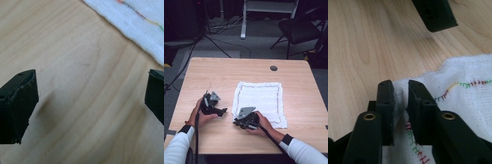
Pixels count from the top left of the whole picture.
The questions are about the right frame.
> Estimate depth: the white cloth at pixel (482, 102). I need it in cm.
approximately 12.9 cm
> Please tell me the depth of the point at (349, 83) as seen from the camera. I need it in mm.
approximately 113 mm
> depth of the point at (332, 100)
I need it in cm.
approximately 10.4 cm
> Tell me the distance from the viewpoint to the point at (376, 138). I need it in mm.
approximately 53 mm
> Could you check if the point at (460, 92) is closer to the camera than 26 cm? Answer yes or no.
yes
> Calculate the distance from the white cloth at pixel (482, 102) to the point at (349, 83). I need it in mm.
approximately 107 mm
